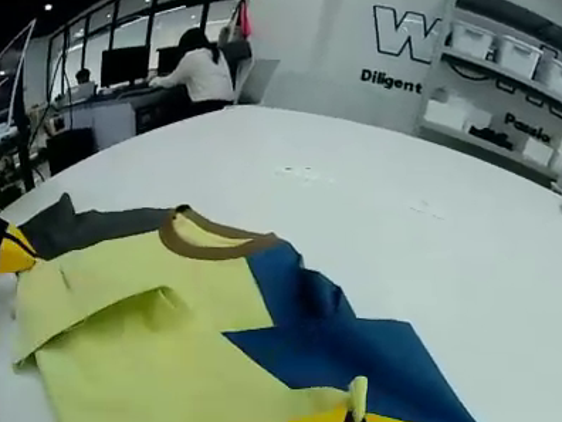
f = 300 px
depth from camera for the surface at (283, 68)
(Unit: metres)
2.443 m
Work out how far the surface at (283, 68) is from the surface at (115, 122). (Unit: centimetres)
142.1 cm
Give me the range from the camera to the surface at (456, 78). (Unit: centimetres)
206.1 cm
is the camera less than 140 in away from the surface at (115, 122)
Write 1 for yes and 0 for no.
1
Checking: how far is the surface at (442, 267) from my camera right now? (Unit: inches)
11.3 in
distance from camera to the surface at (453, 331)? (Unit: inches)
8.1 in
